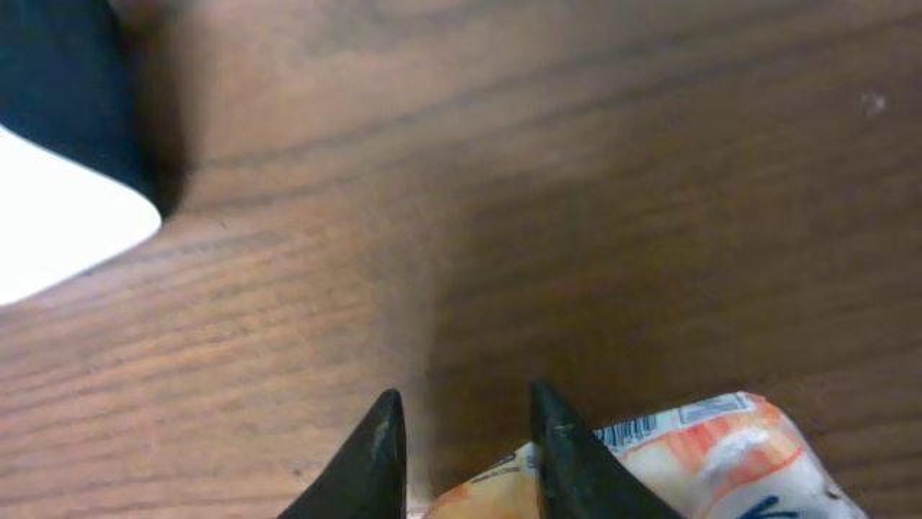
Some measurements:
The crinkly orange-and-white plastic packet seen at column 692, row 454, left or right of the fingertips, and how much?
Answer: Right by 4.7 centimeters
